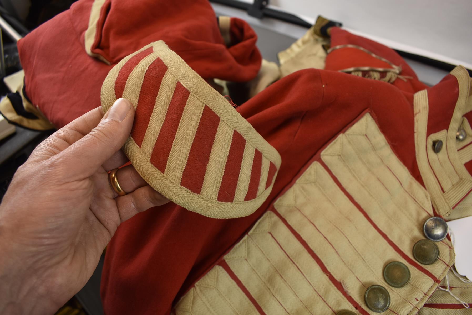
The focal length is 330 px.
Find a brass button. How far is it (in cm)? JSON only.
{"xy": [377, 298], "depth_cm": 27.1}
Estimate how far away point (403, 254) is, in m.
0.289
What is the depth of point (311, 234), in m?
0.286
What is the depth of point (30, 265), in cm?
22.9
